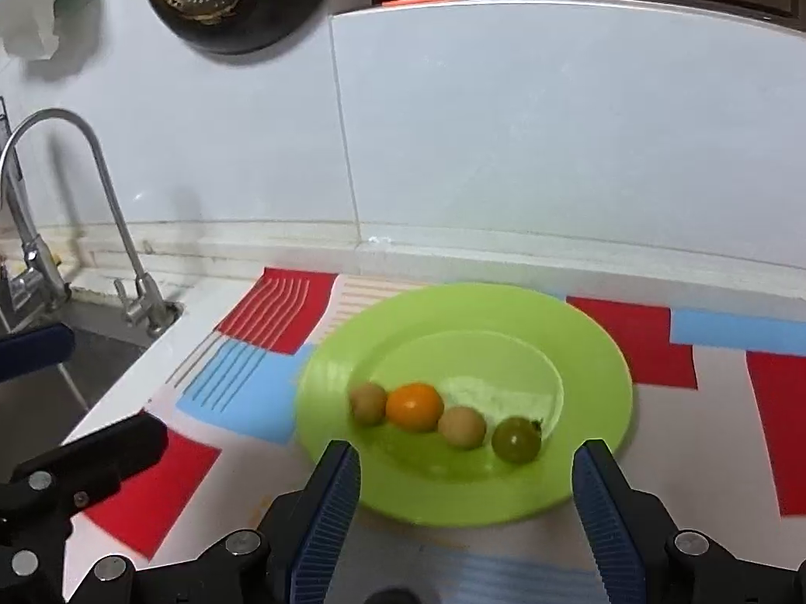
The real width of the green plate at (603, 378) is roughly 21.4 cm.
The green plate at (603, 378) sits 30.3 cm from the camera.
